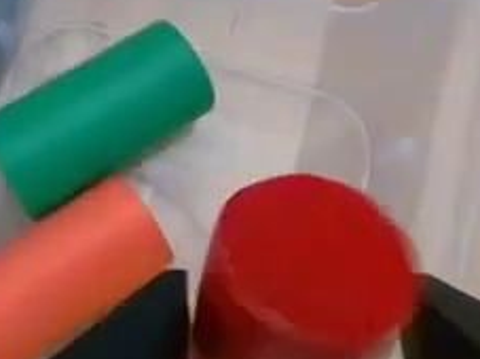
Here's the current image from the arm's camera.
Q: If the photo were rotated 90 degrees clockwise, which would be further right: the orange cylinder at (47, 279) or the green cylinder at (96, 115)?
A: The green cylinder
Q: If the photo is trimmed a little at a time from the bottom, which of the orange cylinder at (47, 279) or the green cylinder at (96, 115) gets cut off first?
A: The orange cylinder
